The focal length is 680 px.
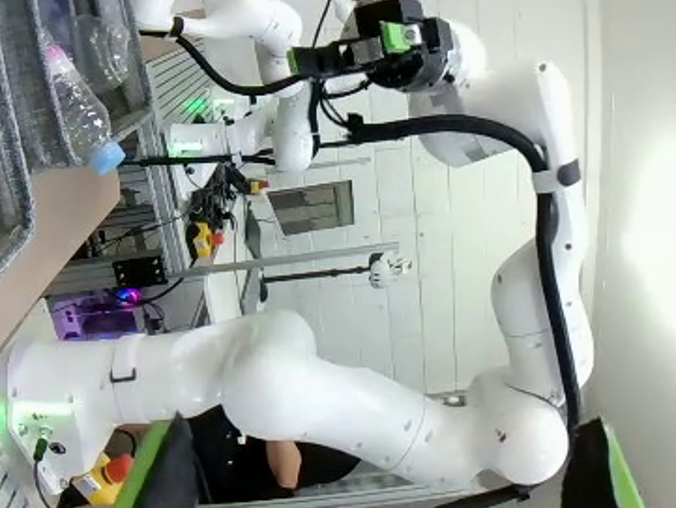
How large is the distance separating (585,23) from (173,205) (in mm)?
2529

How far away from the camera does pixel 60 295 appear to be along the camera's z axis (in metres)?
2.022

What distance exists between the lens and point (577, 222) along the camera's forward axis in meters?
0.761

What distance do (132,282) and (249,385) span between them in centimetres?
129.6

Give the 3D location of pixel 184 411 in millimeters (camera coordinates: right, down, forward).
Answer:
(-190, 193, 810)

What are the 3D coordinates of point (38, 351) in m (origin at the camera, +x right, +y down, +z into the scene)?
(-0.390, 0.125, 0.820)

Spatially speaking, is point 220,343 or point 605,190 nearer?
point 220,343

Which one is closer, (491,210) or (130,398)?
(130,398)

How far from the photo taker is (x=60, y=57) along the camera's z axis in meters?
0.572

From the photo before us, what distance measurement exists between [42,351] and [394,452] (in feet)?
1.541

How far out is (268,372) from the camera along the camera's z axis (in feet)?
2.467

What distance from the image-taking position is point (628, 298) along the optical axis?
3318 mm

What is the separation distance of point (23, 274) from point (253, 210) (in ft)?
7.969

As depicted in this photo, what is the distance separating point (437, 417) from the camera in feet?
2.714

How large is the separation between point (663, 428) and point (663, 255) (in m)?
0.837

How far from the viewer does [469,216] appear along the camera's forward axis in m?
3.697

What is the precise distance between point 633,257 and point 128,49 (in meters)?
3.022

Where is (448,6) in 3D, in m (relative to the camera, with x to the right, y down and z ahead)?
(0.556, -1.253, 3.261)

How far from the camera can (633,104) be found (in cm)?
304.8

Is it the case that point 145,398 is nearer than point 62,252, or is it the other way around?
point 62,252

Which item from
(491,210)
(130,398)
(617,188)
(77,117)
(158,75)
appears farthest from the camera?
(491,210)

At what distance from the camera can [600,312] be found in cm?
370.2

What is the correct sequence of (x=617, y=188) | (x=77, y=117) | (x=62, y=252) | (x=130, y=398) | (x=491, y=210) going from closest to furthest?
(x=77, y=117), (x=62, y=252), (x=130, y=398), (x=617, y=188), (x=491, y=210)
